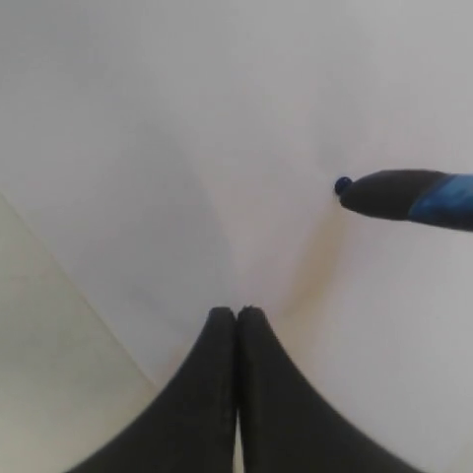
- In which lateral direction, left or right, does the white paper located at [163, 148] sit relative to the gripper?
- Left
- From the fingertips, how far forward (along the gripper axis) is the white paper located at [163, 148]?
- 0.02 m
